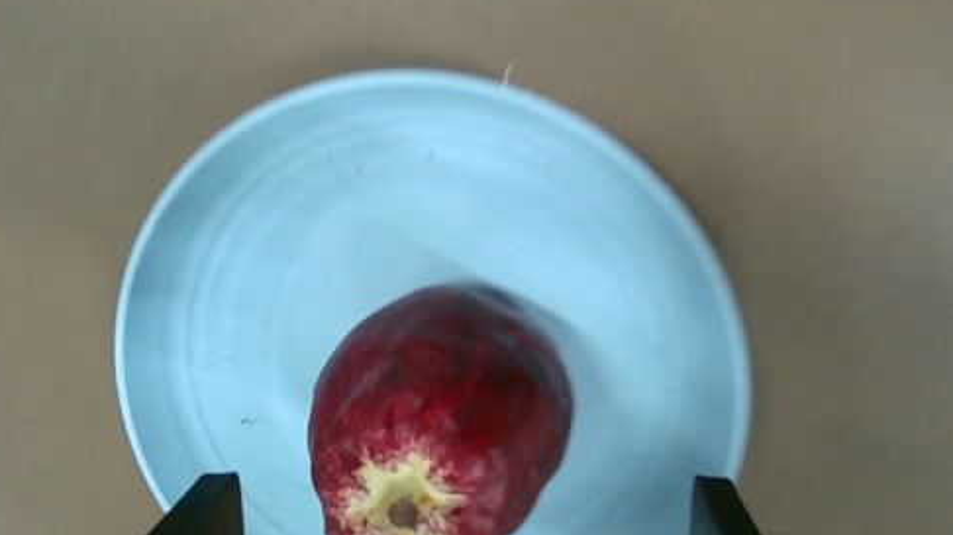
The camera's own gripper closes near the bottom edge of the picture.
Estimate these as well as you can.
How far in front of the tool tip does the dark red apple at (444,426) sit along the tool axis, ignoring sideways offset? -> 0.5 inches
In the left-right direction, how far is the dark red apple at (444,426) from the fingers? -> left: 0.2 inches
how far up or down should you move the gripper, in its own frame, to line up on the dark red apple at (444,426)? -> up: 0.7 inches
